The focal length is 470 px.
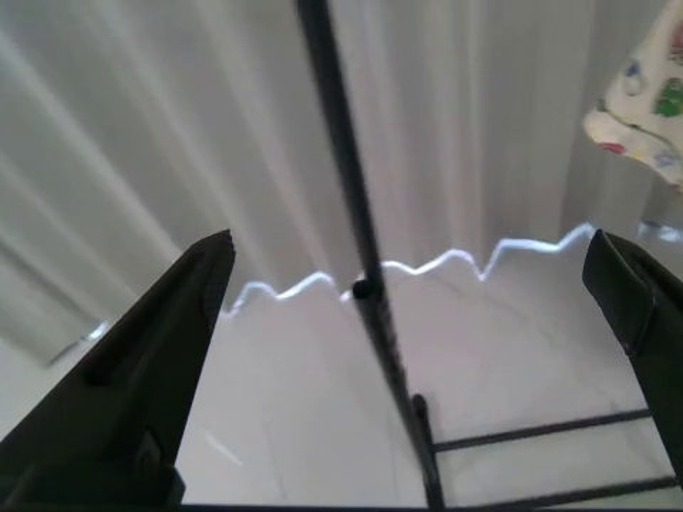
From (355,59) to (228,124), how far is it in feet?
1.011

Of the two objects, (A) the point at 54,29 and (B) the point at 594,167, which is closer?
(A) the point at 54,29

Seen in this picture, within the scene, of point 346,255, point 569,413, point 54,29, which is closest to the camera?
point 54,29

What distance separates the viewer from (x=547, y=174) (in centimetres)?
117.0

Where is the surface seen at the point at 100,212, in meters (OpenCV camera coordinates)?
(-0.577, -0.104, 1.147)

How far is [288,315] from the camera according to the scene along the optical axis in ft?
4.650

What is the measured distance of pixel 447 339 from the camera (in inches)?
49.13

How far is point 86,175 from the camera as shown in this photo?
1.066m

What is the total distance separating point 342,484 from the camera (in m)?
1.072

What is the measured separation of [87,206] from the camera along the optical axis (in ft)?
3.693

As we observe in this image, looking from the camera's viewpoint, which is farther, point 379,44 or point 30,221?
point 30,221

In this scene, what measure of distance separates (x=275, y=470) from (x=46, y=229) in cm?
80.8

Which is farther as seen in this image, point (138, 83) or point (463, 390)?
point (463, 390)

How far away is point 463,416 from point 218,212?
31.41 inches

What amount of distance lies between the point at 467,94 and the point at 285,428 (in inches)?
36.35

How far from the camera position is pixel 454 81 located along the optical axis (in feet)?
3.182

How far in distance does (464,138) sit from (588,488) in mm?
822

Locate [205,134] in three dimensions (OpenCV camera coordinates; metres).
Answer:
(-0.293, -0.265, 1.026)

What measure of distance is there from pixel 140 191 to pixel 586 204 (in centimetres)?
117.5

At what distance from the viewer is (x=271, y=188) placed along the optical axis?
1.180 m

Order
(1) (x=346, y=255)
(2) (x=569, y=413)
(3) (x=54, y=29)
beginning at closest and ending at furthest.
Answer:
(3) (x=54, y=29) → (2) (x=569, y=413) → (1) (x=346, y=255)

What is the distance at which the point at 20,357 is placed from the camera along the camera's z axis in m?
1.523

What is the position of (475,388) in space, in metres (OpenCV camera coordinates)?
(0.341, 0.336, 1.137)
